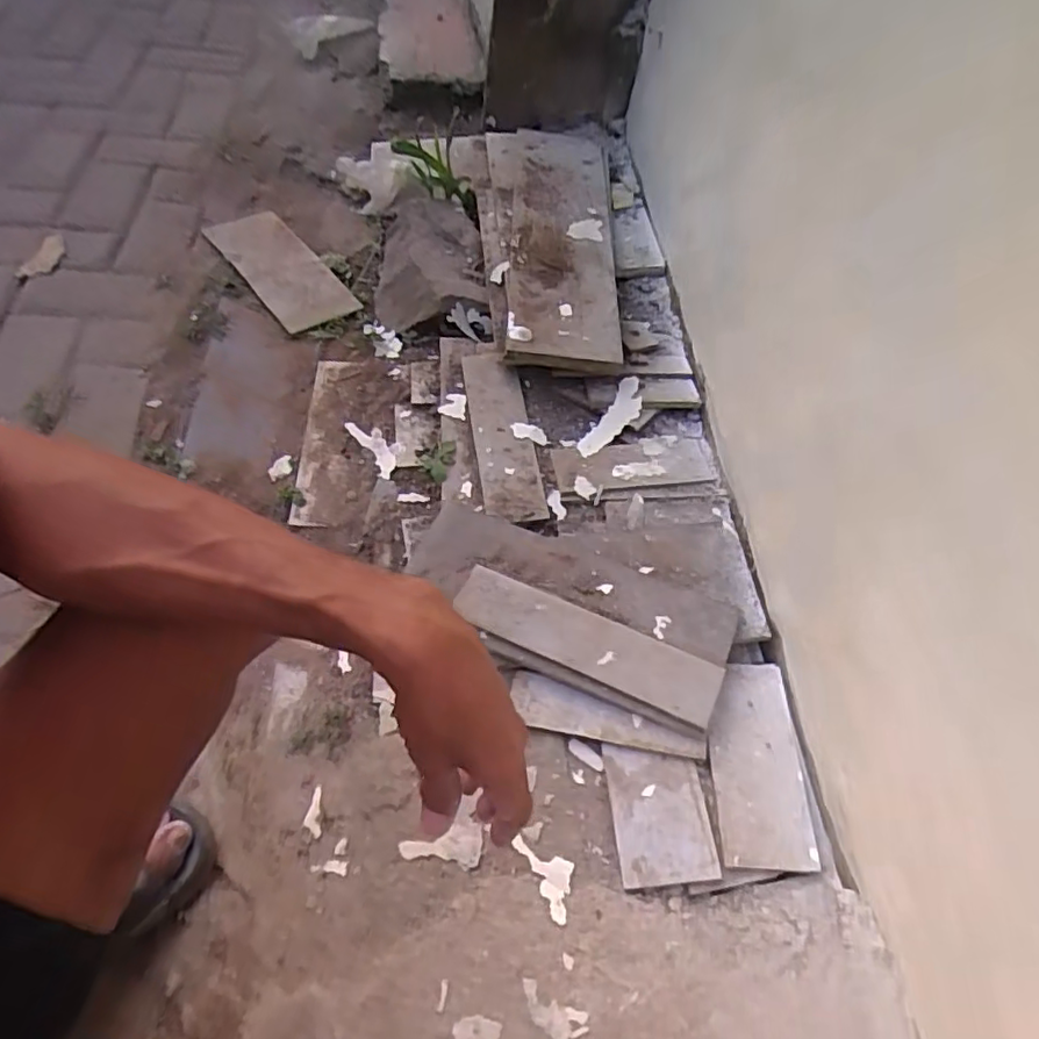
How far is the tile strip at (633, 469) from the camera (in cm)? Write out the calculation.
Endpoints: (553, 469), (713, 457)
Real span: about 20.2 cm
Apparent span = sqrt((713 - 553)^2 + (469 - 457)^2) = 160 px
Focal length: about 690 px
Distance = focal length * real span / apparent span = 690 * 20.2 / 160 = 87.1 cm
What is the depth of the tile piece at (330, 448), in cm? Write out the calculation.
Endpoints: (365, 360), (331, 529)
Real span: about 23.0 cm
Apparent span = sqrt((365 - 331)^2 + (529 - 360)^2) = 172 px
Distance = focal length * real span / apparent span = 690 * 23.0 / 172 = 92.3 cm
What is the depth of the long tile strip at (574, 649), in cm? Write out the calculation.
Endpoints: (455, 594), (715, 704)
Real span: about 28.8 cm
Apparent span = sqrt((715 - 455)^2 + (704 - 594)^2) = 282 px
Distance = focal length * real span / apparent span = 690 * 28.8 / 282 = 70.5 cm
